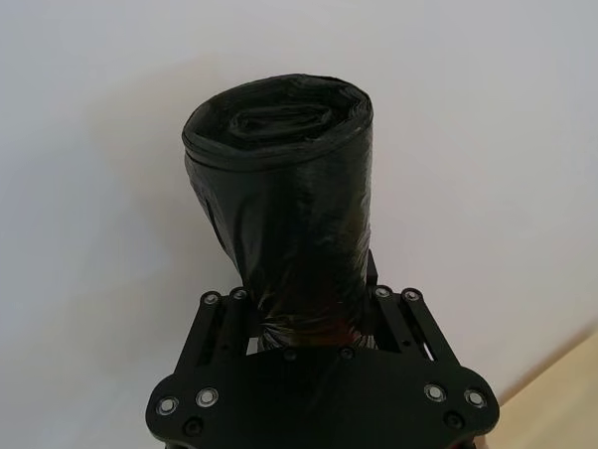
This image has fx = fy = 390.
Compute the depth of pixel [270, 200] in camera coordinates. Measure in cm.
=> 9.8
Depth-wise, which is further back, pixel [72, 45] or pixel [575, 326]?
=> pixel [575, 326]
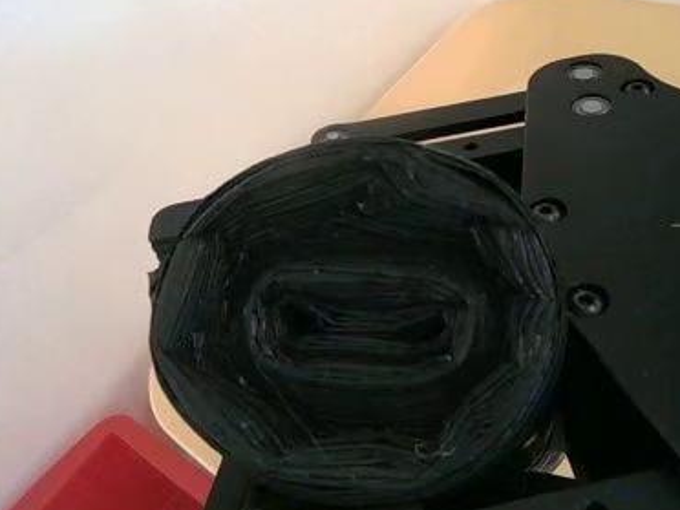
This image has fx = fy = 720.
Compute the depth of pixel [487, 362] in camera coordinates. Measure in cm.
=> 8.1
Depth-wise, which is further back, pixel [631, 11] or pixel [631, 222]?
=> pixel [631, 11]
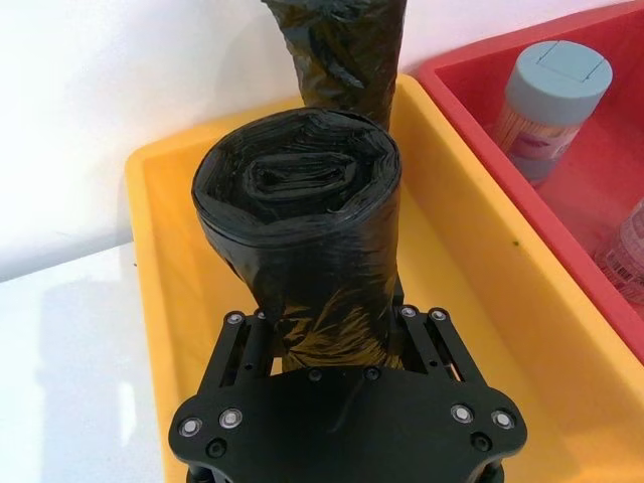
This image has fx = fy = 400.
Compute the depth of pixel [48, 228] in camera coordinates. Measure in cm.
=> 26.8
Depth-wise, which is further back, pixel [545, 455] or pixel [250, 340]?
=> pixel [545, 455]
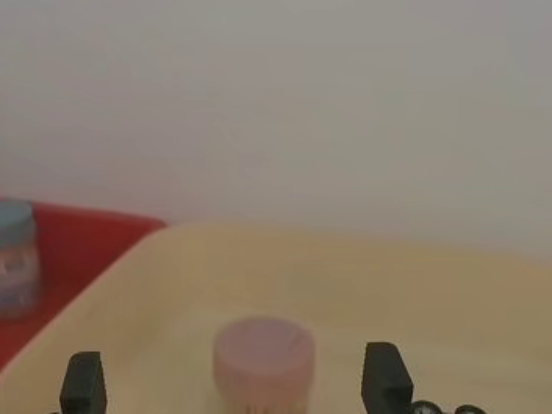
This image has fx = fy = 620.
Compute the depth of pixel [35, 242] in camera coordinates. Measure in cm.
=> 44.0
